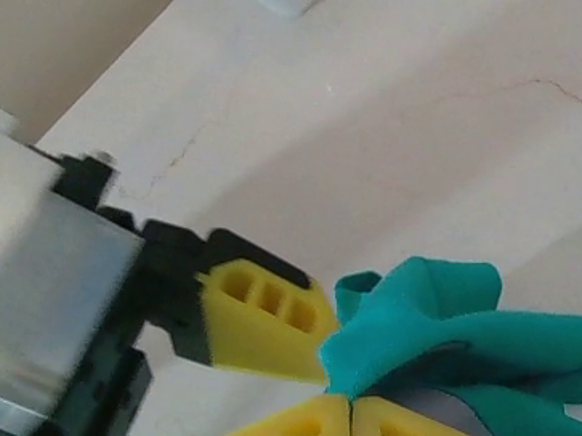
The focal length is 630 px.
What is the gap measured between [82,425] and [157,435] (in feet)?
0.77

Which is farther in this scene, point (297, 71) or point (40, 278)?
point (297, 71)

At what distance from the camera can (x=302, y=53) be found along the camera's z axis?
1.621ft

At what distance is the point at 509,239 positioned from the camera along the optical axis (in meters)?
0.33

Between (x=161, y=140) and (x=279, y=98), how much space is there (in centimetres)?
12.4

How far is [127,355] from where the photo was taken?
220 millimetres

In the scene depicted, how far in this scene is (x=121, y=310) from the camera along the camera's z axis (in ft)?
0.64

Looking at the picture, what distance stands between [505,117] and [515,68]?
0.04 m

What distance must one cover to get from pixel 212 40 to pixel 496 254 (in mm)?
355

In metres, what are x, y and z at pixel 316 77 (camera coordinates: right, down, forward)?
(0.020, -0.105, 0.471)

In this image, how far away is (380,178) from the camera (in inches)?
15.55

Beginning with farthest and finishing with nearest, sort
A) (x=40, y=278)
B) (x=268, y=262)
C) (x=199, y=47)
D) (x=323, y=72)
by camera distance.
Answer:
(x=199, y=47)
(x=323, y=72)
(x=268, y=262)
(x=40, y=278)

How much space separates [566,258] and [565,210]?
2.7 centimetres

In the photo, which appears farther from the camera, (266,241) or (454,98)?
(266,241)

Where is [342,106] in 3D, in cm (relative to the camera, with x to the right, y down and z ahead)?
(3.7, -7.9, 44.4)

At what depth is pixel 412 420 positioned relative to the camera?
81 millimetres

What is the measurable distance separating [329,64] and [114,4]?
1.109 feet

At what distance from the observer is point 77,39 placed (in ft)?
2.30

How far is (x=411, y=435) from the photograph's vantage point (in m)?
0.08

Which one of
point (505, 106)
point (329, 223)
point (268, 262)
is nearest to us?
point (268, 262)

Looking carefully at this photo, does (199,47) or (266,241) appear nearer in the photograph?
(266,241)

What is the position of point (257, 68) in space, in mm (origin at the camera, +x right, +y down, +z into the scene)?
(-27, -123, 519)

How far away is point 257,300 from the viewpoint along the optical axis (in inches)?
8.39
